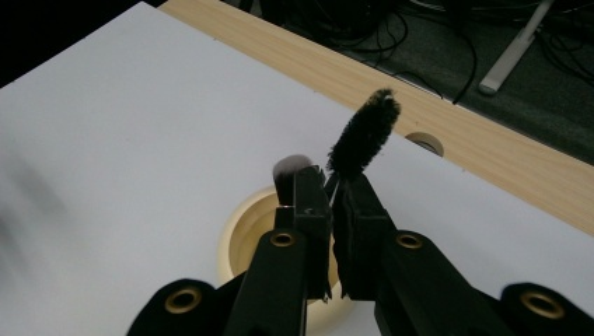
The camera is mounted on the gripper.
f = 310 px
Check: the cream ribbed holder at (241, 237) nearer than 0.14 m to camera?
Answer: No
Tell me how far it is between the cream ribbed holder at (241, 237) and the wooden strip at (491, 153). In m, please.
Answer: 0.295 m
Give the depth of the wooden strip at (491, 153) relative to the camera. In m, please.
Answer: 0.343 m
